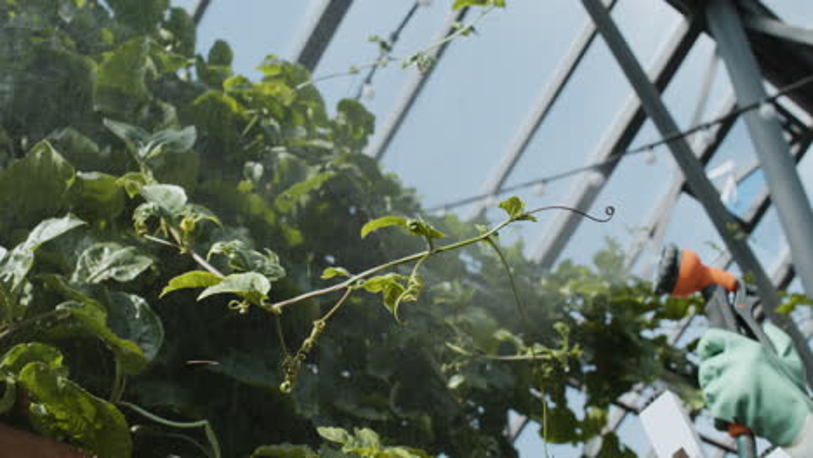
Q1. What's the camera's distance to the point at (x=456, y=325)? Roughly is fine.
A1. approx. 1.8 metres

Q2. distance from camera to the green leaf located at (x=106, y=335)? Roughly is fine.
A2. approx. 1.0 metres

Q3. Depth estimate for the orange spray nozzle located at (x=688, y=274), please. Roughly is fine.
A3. approx. 1.9 metres

